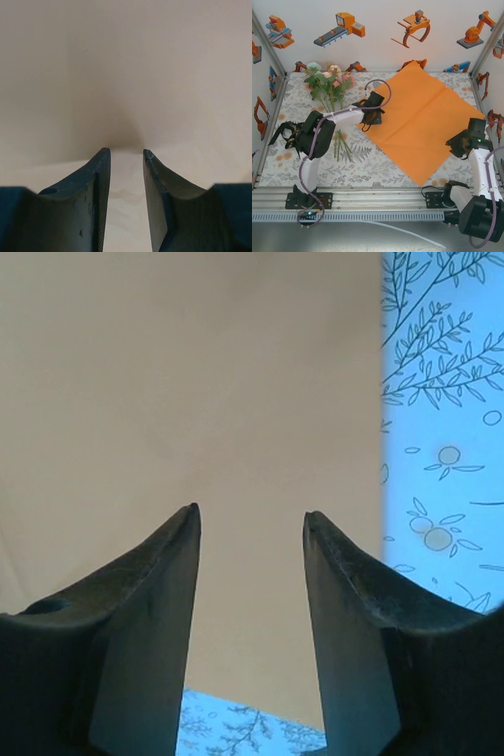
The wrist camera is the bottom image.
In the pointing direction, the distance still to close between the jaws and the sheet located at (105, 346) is 11.2 cm.
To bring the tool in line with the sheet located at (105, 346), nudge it left.
